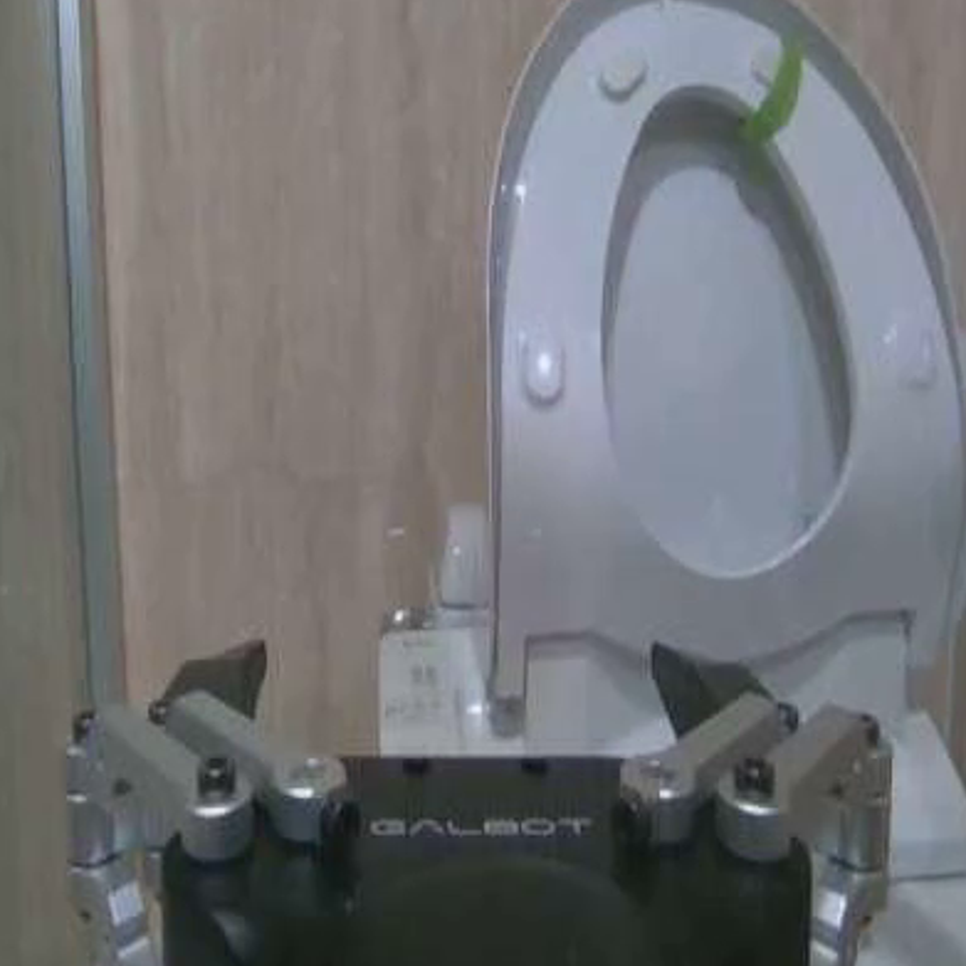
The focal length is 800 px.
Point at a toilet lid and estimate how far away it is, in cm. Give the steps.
Location: (732, 453)
Opposite edges: (490, 327), (951, 314)
Apparent span = √((951 - 490)² + (327 - 314)²) = 461 px
Real span ≈ 37.6 cm
Depth = focal length × real span / apparent span = 800 × 37.6 / 461 = 65.2 cm
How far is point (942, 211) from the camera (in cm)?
95.8
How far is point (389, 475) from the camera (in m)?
0.964
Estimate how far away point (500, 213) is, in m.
0.661
